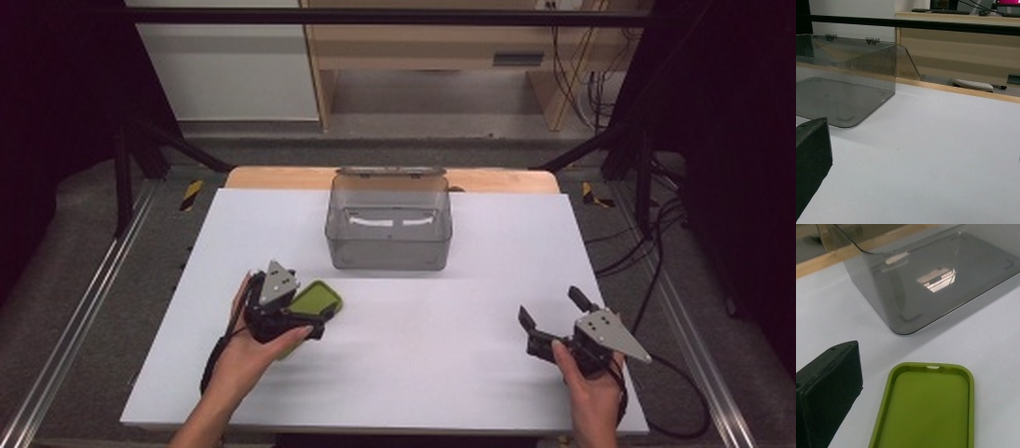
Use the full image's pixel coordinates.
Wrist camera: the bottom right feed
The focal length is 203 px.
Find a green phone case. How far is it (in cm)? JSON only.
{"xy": [925, 408], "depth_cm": 17.0}
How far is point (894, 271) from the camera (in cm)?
16.2
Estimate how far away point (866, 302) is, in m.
0.266
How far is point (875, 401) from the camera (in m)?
0.178
